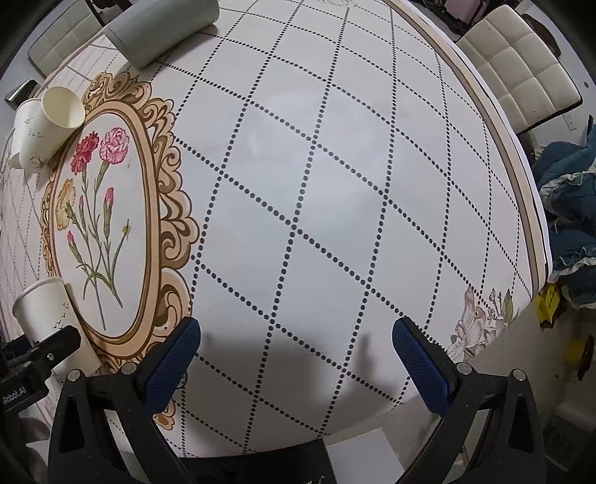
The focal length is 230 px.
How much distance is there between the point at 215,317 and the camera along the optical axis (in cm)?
14.5

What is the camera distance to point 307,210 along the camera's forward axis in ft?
0.486

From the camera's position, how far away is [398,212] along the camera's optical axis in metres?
0.151

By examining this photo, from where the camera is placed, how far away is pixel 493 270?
6.04 inches

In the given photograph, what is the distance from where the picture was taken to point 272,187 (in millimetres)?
148

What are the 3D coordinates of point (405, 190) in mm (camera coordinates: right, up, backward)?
(80, 45, -151)

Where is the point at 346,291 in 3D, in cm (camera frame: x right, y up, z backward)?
(3.3, -2.6, -14.9)

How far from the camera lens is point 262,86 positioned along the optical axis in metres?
0.148

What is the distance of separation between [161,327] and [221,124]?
15.9 centimetres

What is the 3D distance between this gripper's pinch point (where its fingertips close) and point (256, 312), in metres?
0.033

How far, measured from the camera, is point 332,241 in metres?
0.149

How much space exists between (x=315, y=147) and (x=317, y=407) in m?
0.193

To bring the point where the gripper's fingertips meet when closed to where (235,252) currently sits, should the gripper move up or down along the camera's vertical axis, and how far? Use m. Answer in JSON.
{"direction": "up", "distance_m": 0.036}

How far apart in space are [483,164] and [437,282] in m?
0.132

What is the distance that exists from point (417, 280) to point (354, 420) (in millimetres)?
124

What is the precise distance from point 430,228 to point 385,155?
0.209 feet

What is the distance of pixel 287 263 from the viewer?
0.147m

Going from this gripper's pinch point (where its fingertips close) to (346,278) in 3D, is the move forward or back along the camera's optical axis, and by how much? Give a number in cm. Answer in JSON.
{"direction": "forward", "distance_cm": 1.9}

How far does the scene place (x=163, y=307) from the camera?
0.144 m

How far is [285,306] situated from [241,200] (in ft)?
0.248

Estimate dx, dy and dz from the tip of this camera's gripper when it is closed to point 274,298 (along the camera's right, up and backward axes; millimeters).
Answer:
(-15, 6, -18)

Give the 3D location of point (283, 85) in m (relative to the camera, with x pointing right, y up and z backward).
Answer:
(-0.010, 0.134, -0.149)
